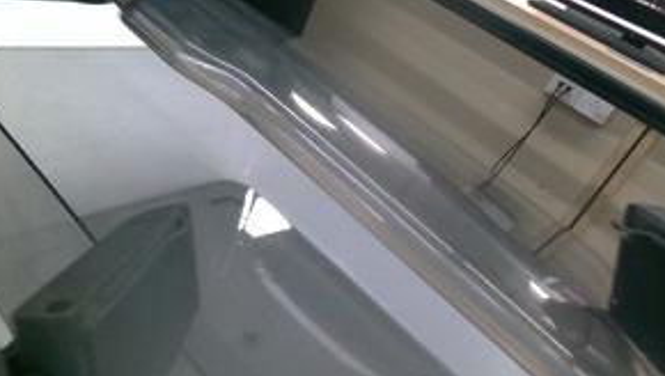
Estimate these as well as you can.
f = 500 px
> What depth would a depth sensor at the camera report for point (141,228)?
roughly 8.6 cm
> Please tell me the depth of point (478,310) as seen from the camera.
roughly 8.1 cm
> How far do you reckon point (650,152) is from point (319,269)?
roughly 118.9 cm
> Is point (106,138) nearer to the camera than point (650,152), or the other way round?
point (106,138)
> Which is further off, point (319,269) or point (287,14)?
point (287,14)
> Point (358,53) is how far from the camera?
roughly 160.7 cm
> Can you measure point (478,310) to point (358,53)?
roughly 159.3 cm
